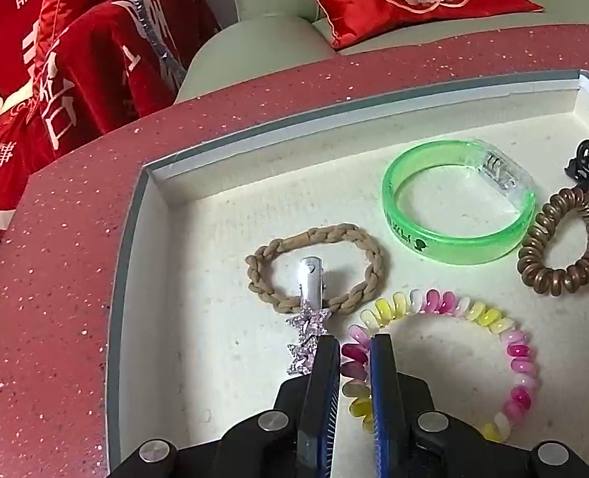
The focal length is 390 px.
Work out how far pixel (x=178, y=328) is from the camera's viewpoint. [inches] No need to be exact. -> around 7 in
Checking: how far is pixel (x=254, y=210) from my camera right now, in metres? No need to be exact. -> around 0.21 m
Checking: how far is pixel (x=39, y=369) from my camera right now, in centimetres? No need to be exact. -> around 18 cm
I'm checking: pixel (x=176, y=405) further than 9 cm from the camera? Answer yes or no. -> yes
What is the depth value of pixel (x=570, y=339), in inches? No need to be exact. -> around 5 in
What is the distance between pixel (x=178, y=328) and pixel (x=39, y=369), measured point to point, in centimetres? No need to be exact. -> around 10 cm
